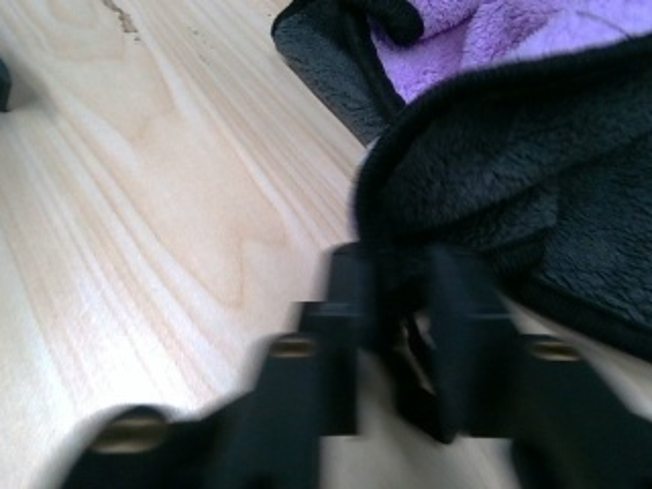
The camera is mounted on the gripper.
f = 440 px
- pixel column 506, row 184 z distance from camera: 92 mm
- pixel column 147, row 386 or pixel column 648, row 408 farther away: pixel column 147, row 386
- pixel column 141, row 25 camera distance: 205 mm
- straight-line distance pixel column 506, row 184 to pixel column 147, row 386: 102 mm
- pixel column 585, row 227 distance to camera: 102 mm
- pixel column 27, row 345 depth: 127 mm
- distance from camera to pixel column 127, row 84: 184 mm
